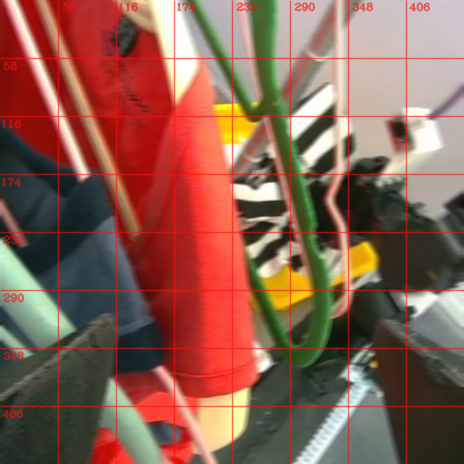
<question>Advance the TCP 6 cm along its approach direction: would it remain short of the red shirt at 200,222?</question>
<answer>no</answer>
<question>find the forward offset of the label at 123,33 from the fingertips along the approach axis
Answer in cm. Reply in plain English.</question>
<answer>About 13.3 cm along the axis.</answer>
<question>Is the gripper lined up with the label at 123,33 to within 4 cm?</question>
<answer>no</answer>
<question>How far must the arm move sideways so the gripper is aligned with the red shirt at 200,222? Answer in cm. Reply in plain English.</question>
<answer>Just about 1.8 cm to the left.</answer>
